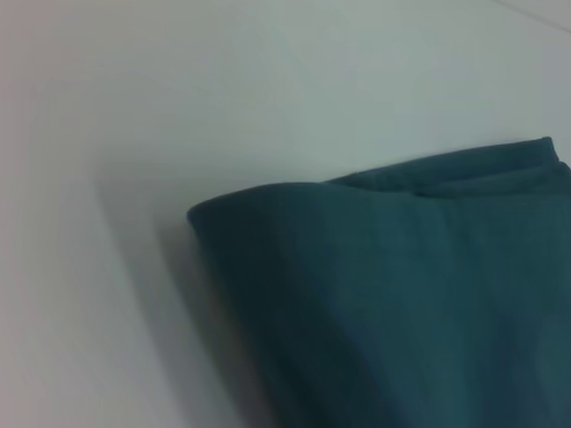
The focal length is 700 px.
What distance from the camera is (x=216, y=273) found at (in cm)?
22.0

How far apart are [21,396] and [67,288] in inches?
1.23

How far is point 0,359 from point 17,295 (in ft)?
0.056

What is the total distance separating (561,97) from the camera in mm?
465

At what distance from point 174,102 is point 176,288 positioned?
71 millimetres

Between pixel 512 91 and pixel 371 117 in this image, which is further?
pixel 512 91

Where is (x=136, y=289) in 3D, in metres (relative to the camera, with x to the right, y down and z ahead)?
(-0.042, 0.022, 0.199)

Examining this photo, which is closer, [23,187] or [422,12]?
[23,187]

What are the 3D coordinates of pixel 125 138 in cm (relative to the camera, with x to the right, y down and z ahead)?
(-5.0, -2.4, 22.2)

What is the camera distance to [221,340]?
209mm

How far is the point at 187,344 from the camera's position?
201 millimetres

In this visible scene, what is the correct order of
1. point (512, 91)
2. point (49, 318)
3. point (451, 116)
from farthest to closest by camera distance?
point (512, 91), point (451, 116), point (49, 318)

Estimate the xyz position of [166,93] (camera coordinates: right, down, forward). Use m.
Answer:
(-0.041, -0.042, 0.243)

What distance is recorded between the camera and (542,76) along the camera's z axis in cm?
46.1

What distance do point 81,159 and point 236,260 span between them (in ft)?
0.181

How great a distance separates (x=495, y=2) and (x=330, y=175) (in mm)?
257

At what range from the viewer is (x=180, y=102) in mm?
245

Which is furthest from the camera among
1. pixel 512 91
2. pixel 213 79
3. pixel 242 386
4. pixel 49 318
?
pixel 512 91

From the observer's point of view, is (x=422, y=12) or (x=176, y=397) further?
(x=422, y=12)

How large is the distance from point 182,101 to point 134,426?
115mm

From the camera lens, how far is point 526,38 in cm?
47.4

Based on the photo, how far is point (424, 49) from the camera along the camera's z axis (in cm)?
37.8

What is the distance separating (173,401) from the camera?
0.190 meters
